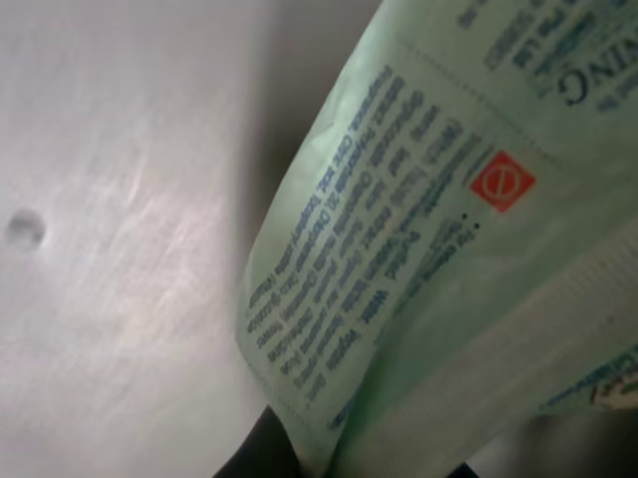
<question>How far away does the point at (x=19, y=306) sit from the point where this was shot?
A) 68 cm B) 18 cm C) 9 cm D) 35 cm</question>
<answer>C) 9 cm</answer>
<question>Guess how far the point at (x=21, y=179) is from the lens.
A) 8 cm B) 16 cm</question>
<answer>A) 8 cm</answer>
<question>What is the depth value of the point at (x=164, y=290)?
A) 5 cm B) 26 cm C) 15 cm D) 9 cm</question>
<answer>D) 9 cm</answer>
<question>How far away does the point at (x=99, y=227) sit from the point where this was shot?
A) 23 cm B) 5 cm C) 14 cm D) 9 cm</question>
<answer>D) 9 cm</answer>
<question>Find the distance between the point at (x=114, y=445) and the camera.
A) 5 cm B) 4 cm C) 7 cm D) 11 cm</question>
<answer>D) 11 cm</answer>
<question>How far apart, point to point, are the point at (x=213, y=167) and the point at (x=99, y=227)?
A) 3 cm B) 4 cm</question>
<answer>A) 3 cm</answer>
